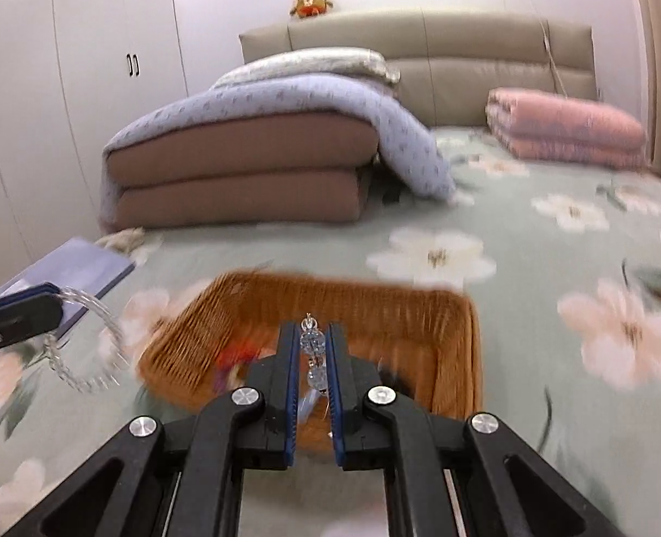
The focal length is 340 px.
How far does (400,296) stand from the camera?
0.344m

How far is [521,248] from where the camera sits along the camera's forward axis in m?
0.494

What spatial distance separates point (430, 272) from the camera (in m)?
0.471

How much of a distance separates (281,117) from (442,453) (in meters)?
0.631

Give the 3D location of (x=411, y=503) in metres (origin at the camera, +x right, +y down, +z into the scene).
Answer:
(0.016, 0.044, 0.050)

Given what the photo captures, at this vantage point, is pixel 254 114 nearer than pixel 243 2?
Yes

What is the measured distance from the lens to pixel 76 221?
1.167 m

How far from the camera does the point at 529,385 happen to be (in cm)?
27.6

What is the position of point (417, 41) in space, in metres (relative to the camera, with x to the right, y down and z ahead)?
(0.432, -1.069, 1.285)

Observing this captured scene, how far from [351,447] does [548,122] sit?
118.7cm

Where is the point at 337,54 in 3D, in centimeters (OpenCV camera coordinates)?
(3.7, -77.7, 103.6)

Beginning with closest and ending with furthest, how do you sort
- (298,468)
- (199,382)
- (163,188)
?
1. (298,468)
2. (199,382)
3. (163,188)

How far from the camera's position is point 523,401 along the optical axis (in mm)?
263

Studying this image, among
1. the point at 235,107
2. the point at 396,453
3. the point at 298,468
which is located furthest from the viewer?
the point at 235,107

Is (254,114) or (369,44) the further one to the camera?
(369,44)

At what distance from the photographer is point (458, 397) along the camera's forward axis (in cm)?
23.2

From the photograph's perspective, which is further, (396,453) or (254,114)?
(254,114)

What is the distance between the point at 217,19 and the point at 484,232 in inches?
79.11

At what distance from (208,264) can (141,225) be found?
31.1 centimetres

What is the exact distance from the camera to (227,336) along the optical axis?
1.228 feet

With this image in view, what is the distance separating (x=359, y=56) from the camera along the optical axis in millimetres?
1003

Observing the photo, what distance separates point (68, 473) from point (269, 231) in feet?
1.768

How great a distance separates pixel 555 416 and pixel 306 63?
1.229 metres
